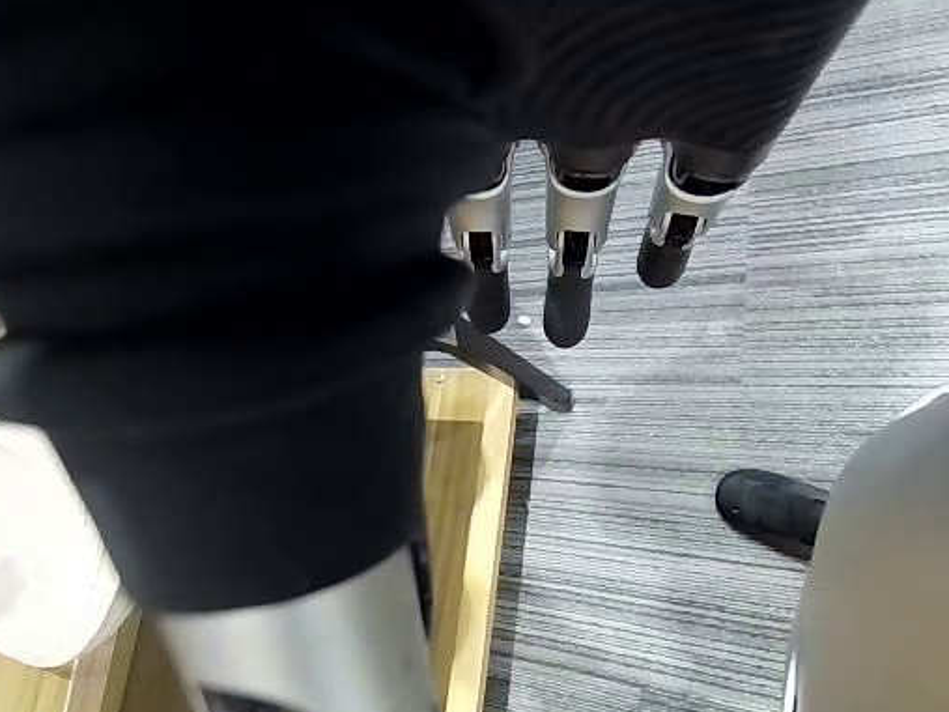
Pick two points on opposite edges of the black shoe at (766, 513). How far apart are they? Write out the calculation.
Actual size ≈ 6.4 cm
Edge pixels: (758, 541), (779, 475)
Apparent size = √((779 - 758)² + (541 - 475)²) = 69 px
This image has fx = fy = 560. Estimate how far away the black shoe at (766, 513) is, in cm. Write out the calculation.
Depth = focal length · actual size / apparent size = 560 · 6.4 / 69 = 51.9 cm
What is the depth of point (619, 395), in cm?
61.8
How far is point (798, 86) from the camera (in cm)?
7.5
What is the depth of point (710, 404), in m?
0.58
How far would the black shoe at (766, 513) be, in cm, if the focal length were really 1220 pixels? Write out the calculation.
Depth = focal length · actual size / apparent size = 1220 · 6.4 / 69 = 113.2 cm
